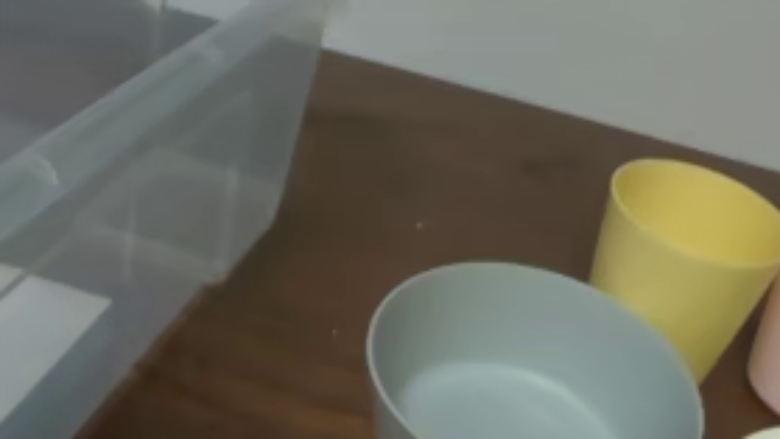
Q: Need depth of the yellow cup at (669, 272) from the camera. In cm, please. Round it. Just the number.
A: 34
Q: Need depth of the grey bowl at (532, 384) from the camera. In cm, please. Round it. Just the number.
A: 37
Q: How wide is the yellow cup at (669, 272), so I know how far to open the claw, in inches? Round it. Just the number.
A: 3
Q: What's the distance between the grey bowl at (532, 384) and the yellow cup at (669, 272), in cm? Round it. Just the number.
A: 7
